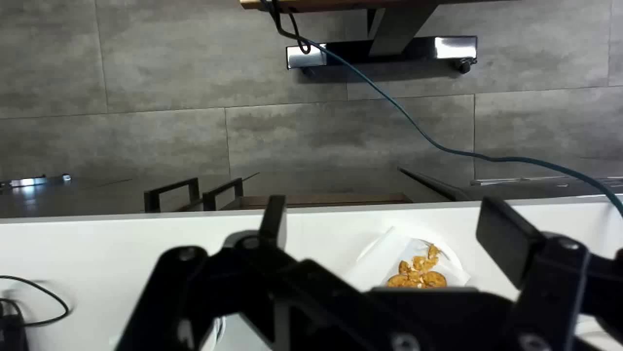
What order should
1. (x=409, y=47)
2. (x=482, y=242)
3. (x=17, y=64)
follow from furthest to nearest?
(x=17, y=64) > (x=409, y=47) > (x=482, y=242)

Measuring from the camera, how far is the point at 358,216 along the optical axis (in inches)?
19.32

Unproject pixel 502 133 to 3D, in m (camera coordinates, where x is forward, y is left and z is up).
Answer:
(1.302, -0.684, 0.158)

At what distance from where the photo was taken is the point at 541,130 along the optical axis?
4.232ft

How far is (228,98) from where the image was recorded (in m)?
1.350

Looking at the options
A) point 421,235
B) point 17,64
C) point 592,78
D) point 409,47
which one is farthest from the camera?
point 17,64

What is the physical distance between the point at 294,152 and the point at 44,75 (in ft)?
3.375

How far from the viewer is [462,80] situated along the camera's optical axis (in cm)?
129.0

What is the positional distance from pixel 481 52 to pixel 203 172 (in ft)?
3.683

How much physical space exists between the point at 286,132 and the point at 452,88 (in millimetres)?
628

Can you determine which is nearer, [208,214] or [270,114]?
[208,214]

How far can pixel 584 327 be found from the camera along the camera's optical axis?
18.57 inches

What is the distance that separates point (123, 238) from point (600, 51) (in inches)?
61.09

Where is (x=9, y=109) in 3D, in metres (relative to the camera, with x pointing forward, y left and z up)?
(1.431, 1.220, 0.268)

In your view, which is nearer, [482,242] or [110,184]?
[482,242]

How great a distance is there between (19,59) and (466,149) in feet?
5.747

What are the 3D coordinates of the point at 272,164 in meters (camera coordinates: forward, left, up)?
(1.370, 0.159, 0.049)

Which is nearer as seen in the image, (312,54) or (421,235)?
(421,235)

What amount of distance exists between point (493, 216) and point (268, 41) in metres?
1.296

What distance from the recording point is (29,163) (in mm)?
1456

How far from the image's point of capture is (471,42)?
1.140m

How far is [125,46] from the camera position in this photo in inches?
53.40

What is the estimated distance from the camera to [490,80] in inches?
50.51
